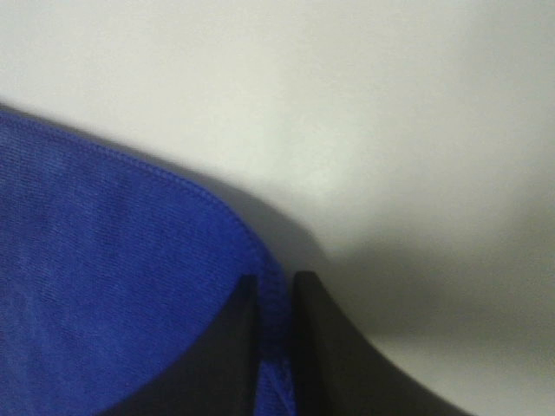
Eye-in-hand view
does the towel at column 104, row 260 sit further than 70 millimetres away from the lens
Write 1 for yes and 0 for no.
1
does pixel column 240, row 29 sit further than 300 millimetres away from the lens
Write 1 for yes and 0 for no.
0
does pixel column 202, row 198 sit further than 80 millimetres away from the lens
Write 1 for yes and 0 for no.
1
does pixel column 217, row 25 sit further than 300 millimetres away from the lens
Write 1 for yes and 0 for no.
0
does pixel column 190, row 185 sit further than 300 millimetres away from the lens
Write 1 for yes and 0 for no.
0
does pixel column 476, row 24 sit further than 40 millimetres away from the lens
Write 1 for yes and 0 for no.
1
